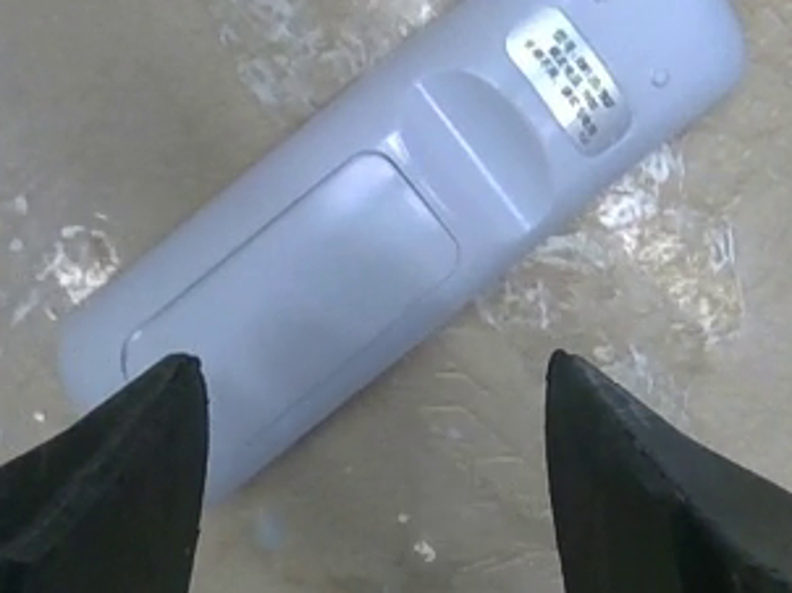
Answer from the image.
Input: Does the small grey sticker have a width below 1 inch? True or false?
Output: True.
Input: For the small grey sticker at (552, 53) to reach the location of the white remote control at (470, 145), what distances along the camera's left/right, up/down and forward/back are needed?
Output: Left by 0.6 inches, then down by 0.6 inches, then forward by 0.1 inches.
